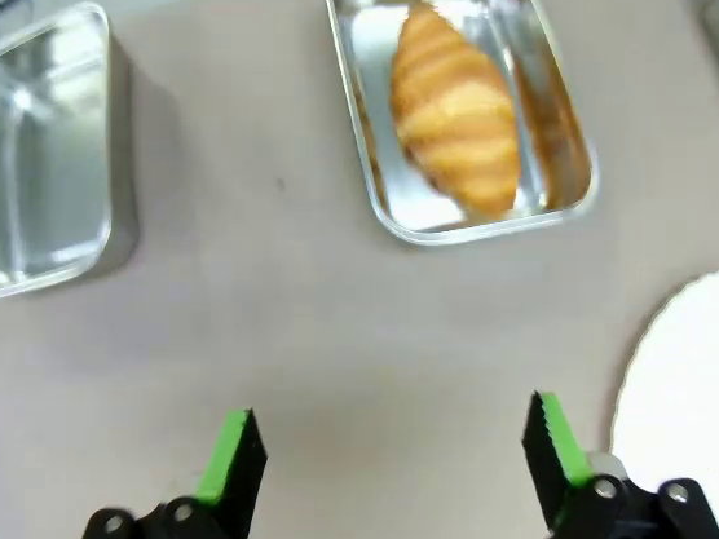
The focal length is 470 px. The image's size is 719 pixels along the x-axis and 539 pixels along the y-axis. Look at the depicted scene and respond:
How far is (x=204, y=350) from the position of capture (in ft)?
0.910

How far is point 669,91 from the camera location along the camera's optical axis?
0.297 m

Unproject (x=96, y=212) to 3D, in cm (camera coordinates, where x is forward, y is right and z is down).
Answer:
(28.2, -17.8, -4.0)

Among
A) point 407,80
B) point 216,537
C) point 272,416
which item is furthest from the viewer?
point 272,416

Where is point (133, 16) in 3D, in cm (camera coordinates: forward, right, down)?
(29.4, -17.1, -19.6)

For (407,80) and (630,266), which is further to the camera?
(630,266)

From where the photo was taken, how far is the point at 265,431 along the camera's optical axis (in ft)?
0.900

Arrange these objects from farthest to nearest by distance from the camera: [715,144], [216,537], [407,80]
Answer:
[715,144] > [407,80] > [216,537]

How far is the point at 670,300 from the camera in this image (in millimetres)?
277

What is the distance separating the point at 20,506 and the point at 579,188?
17.97 inches

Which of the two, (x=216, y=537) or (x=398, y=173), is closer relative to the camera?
(x=216, y=537)

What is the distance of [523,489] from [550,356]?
9.1 centimetres

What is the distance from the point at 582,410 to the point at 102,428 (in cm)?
32.3

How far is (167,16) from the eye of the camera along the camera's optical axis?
11.57 inches

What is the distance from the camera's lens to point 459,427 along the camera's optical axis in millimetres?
276

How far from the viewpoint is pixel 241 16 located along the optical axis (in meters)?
0.294

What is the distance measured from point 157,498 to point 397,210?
248 mm

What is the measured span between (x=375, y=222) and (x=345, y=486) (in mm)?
166

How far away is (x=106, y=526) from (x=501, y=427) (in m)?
0.244

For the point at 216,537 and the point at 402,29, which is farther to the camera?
the point at 402,29

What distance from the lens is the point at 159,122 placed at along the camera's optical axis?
288 mm

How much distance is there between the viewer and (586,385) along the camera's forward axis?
0.279 metres

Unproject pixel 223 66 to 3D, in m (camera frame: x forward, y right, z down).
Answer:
(0.291, -0.092, -0.139)
